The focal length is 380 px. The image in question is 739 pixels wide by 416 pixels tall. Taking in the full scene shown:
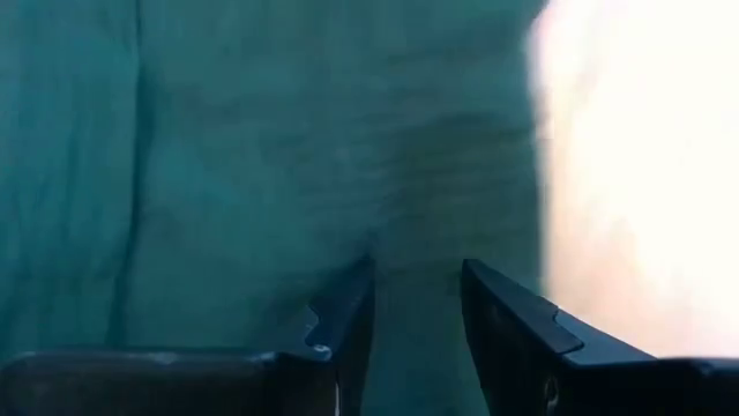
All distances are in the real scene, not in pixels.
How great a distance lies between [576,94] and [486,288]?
0.083m

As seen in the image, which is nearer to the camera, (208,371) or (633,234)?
(208,371)

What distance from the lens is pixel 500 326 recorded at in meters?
0.076

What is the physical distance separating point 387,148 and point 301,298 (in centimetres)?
5.2

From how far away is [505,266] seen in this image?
120mm

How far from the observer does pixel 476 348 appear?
0.293 ft

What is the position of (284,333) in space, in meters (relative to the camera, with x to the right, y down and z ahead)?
(-0.015, 0.021, 0.063)

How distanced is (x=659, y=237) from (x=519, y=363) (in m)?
0.094

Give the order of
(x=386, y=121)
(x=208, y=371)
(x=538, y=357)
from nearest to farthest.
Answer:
(x=208, y=371) < (x=538, y=357) < (x=386, y=121)

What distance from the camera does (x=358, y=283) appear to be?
8.5 cm

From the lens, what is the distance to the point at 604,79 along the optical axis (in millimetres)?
125

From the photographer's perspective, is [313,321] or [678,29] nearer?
[313,321]

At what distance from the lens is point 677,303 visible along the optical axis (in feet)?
0.414

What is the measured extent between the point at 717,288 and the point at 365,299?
0.420 ft

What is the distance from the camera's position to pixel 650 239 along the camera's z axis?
4.96 inches

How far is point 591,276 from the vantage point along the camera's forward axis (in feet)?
0.410

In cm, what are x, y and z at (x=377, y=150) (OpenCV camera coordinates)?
(0.1, -1.9, 11.4)

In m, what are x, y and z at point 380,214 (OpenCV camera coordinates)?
(0.002, 0.001, 0.114)

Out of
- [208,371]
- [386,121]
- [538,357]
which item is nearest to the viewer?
[208,371]

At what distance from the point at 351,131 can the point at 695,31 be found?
0.123 metres

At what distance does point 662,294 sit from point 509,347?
0.091 meters

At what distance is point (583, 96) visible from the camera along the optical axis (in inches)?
4.92

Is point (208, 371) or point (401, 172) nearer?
point (208, 371)
